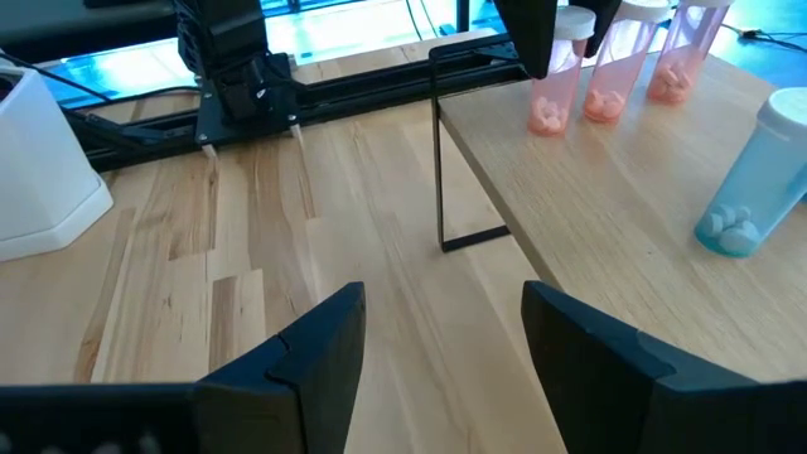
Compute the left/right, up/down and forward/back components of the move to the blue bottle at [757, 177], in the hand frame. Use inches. right: 4.4 / up: 0.9 / forward: 1.8
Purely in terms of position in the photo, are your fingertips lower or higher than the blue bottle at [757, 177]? lower
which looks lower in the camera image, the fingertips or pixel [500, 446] pixel [500, 446]
